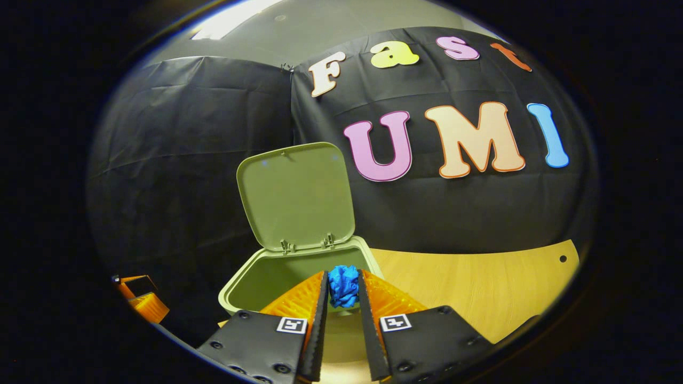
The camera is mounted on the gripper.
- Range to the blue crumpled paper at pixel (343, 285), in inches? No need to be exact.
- 5 inches, roughly.
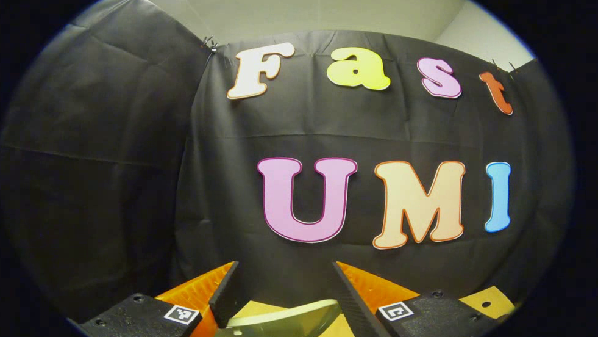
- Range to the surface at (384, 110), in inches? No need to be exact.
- 21 inches, roughly.
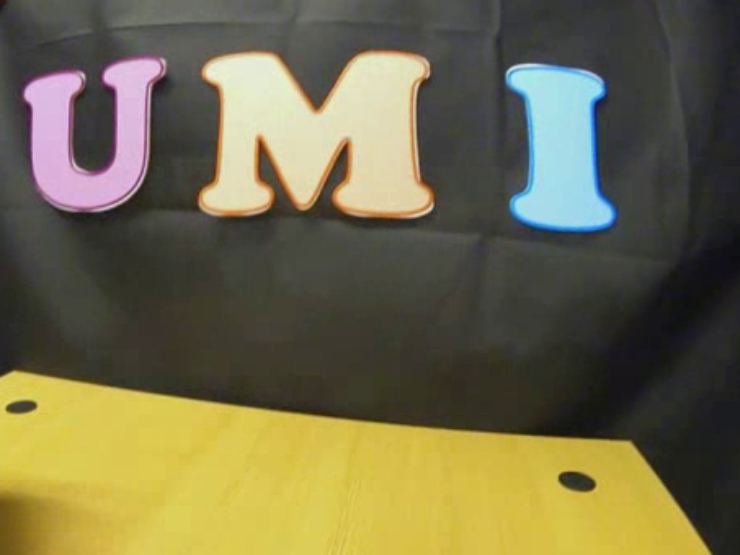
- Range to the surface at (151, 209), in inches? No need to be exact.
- 32 inches, roughly.
